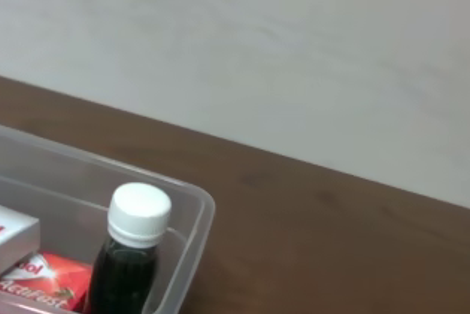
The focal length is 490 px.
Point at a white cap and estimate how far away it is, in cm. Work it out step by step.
Location: (141, 207)
Edges: (132, 245), (144, 184)
Span in pixels = sqrt((144 - 132)^2 + (245 - 184)^2) = 62 px
True span ≈ 3.1 cm
Distance = focal length * true span / span in pixels = 490 * 3.1 / 62 = 24.5 cm
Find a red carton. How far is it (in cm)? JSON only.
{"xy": [47, 280], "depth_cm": 27.9}
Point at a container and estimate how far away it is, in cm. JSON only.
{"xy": [8, 166], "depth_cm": 29.9}
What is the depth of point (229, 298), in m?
0.37
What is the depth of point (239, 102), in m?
0.58
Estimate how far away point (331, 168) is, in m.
0.62
